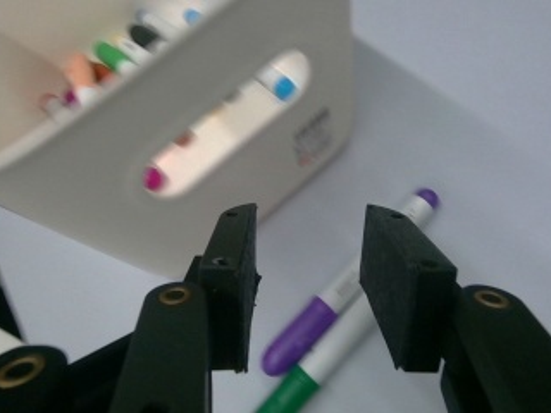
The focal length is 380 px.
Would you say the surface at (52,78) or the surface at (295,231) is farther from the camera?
The surface at (52,78)

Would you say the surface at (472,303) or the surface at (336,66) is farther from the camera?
The surface at (336,66)

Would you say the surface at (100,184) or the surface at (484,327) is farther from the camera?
The surface at (100,184)

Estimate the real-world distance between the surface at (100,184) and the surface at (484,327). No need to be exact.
Roughly 5 inches

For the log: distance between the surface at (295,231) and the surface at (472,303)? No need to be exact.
Roughly 7 inches

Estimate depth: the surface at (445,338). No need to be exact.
Roughly 3 inches

